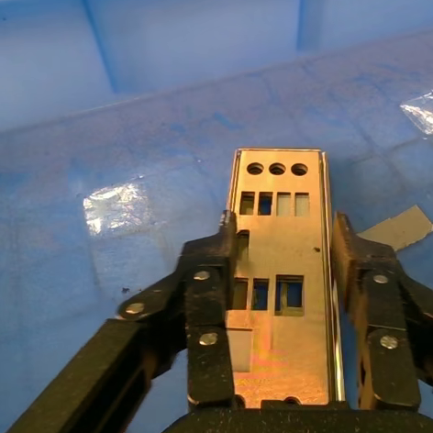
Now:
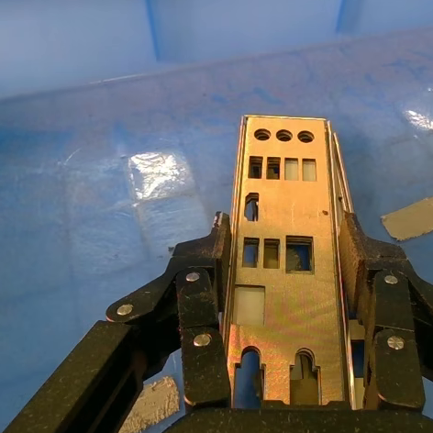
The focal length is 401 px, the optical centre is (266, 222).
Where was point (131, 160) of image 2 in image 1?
[86, 199]
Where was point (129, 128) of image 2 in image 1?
[85, 165]
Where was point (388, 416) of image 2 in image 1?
on the gripper
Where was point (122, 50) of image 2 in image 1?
[76, 86]
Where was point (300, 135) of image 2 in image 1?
moved
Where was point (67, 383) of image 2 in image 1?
on the gripper
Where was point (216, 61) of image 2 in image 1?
[175, 88]
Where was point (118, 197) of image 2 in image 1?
[72, 238]
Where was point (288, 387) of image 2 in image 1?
out of view
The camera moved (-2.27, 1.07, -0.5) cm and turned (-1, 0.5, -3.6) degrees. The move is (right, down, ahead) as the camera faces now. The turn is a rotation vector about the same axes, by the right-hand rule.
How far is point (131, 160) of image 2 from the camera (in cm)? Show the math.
Same point in image 1: (86, 199)
Lens distortion: small
Without the rotation = (86, 199) rotated by (1, -0.5, 3.6) degrees = (84, 180)
Parallax in x = 84 - 131 = -47 px
Pixels from centre = 84 - 266 = -182 px
Depth = (focal length · move right - pixels from centre · move ahead) / parallax = (401 · (-2.27) - (-182) · (-0.5)) / (-47) = (-910.27 - 91) / (-47) = -1001.27 / (-47) = 21.3 cm
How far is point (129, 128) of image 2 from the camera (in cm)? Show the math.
Same point in image 1: (85, 165)
Lens distortion: small
Without the rotation = (85, 165) rotated by (1, -0.5, 3.6) degrees = (84, 146)
Parallax in x = 84 - 129 = -45 px
Pixels from centre = 84 - 266 = -182 px
Depth = (focal length · move right - pixels from centre · move ahead) / parallax = (401 · (-2.27) - (-182) · (-0.5)) / (-45) = (-910.27 - 91) / (-45) = -1001.27 / (-45) = 22.3 cm
